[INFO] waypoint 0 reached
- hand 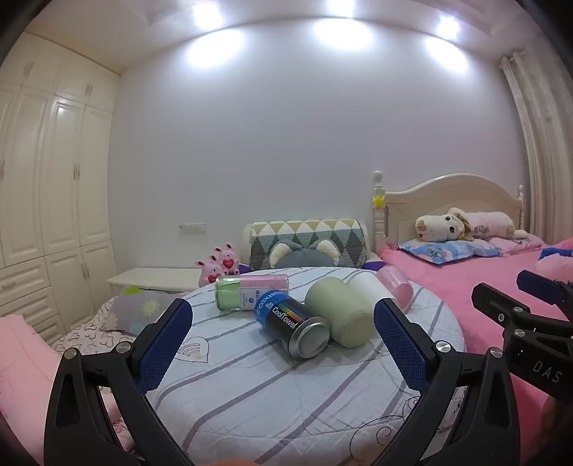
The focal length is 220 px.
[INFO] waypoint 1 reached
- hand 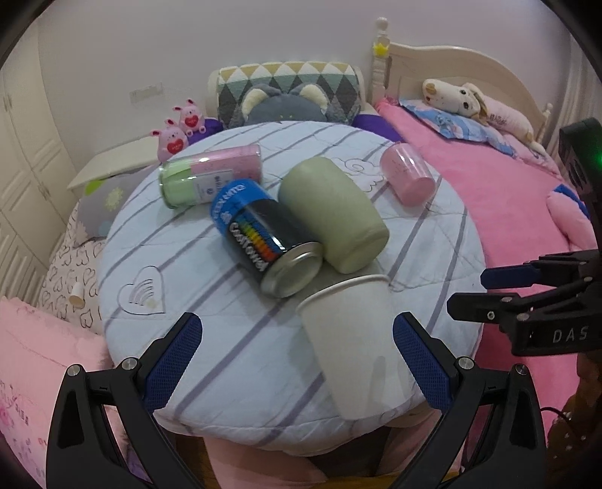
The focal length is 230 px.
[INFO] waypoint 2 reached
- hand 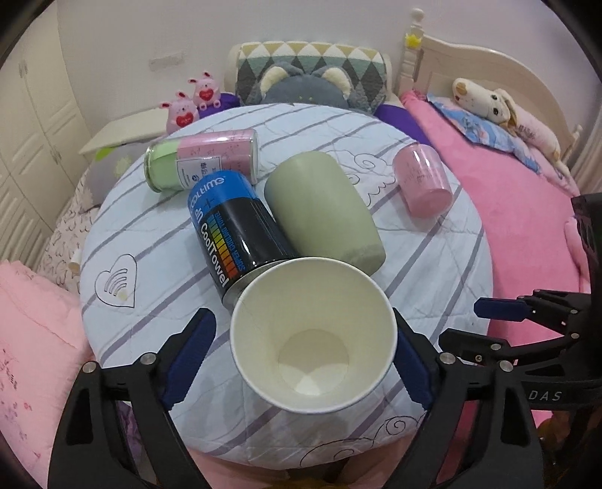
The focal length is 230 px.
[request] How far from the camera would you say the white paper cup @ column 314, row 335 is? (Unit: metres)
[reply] about 0.14m
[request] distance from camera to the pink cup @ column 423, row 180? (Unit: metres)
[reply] about 0.21m
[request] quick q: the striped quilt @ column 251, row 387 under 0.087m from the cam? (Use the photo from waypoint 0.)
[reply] no
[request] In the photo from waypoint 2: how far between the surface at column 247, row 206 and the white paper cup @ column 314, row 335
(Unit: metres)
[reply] about 0.10m
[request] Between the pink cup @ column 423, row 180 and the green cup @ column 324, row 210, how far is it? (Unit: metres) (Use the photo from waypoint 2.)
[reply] about 0.13m
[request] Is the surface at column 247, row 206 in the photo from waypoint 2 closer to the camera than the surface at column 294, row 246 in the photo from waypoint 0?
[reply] yes
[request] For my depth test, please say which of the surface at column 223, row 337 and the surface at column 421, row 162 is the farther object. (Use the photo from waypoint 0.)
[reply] the surface at column 421, row 162
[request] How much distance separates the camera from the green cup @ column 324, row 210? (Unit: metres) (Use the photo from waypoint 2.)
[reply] about 0.16m
